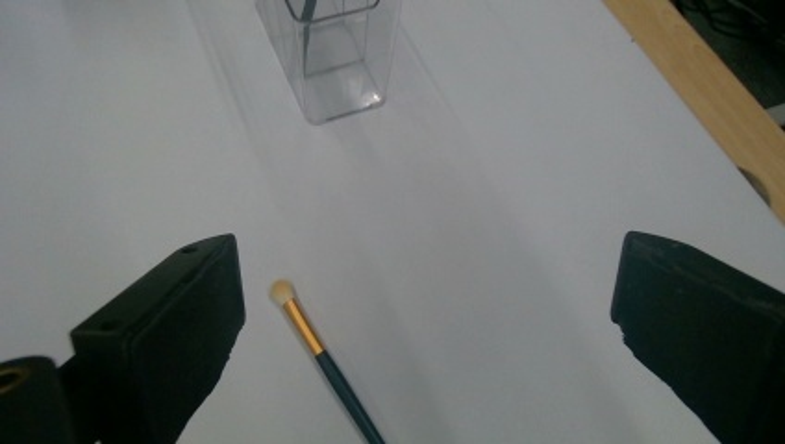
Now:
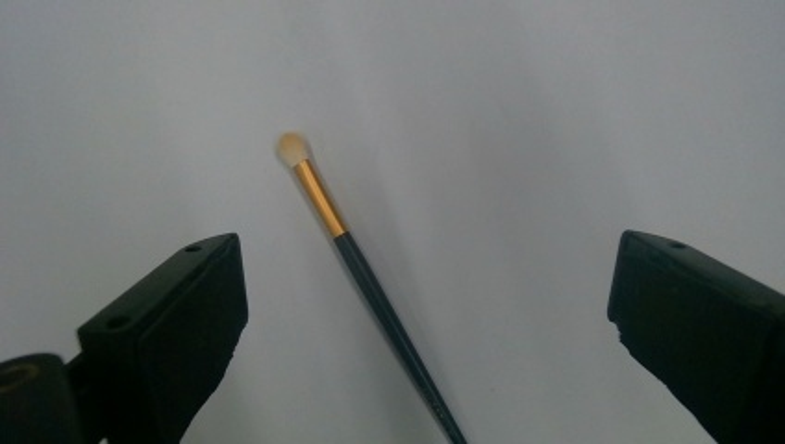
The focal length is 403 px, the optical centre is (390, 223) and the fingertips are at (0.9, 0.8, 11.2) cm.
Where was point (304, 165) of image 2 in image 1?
[291, 303]
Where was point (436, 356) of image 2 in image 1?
out of view
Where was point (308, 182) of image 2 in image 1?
[294, 315]
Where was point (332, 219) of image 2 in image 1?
[313, 341]
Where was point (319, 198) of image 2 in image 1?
[303, 327]
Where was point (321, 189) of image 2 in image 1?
[304, 320]
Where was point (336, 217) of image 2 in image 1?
[316, 340]
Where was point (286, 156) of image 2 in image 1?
[277, 297]
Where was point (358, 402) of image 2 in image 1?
out of view
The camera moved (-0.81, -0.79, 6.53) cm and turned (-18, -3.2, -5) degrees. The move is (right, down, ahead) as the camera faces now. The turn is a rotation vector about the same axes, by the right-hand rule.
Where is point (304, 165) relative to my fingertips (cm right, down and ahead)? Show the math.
Match in image 1: (291, 303)
Lens distortion: small, but there's too little parallax to triangulate reliably
Depth ≈ 16.5 cm
Right of the camera = (x - centre x) × depth / focal length = (304 - 390) × 16.5 / 403 = -3.5 cm
Down from the camera = (y - centre y) × depth / focal length = (165 - 223) × 16.5 / 403 = -2.4 cm
Offset = (right, down, depth) - fingertips = (-3.5, -2.4, 16.5) - (0.9, 0.8, 11.2) = (-4.4, -3.2, 5.3) cm
Between the fingers? no
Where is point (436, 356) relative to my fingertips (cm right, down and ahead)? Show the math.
Match in image 1: out of view, so can't triangulate
Depth ≈ 17.4 cm
Right of the camera = (x - centre x) × depth / focal length = (436 - 390) × 17.4 / 403 = 2.0 cm
Down from the camera = (y - centre y) × depth / focal length = (356 - 223) × 17.4 / 403 = 5.7 cm
Offset = (right, down, depth) - fingertips = (2.0, 5.7, 17.4) - (0.9, 0.8, 11.2) = (1.1, 4.9, 6.2) cm
Between the fingers? no
